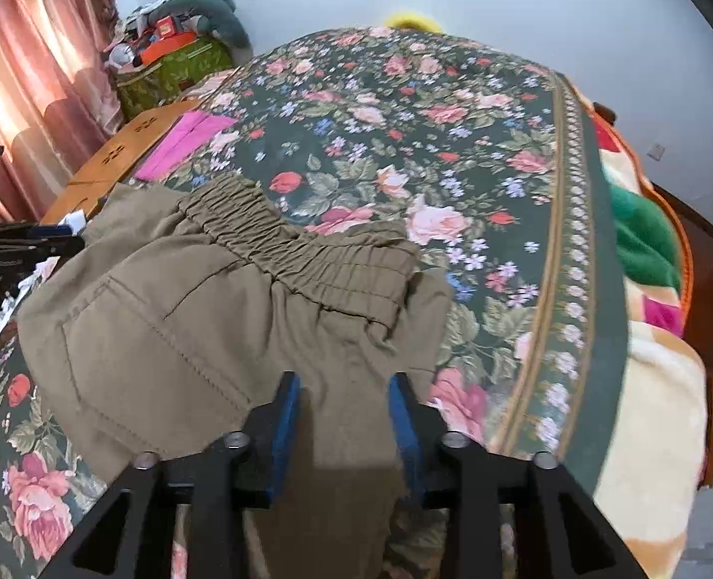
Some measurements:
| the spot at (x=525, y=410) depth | 12.7 cm. |
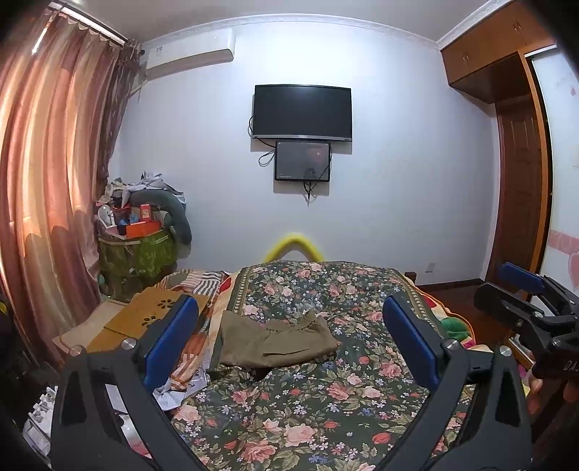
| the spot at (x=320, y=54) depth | 137.7 cm. |
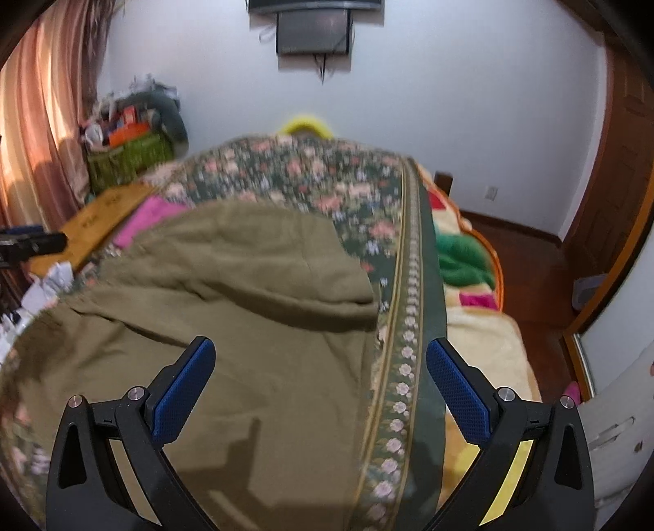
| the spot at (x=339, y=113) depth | 125.5 cm. |
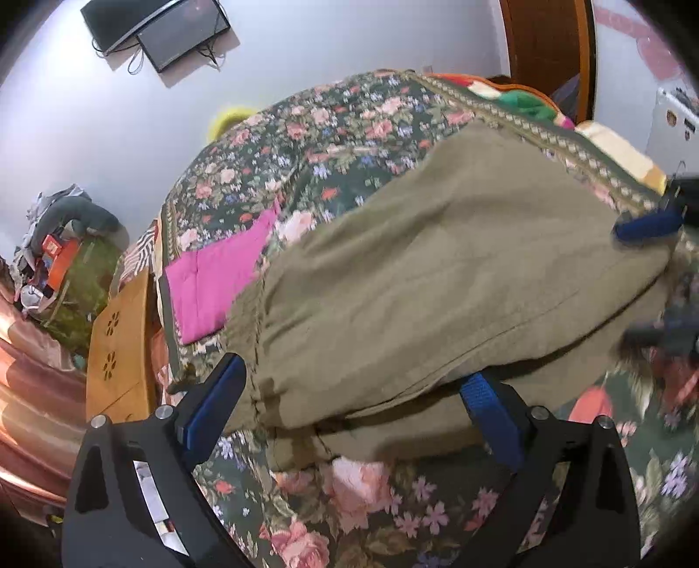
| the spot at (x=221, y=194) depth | 52.5 cm. |
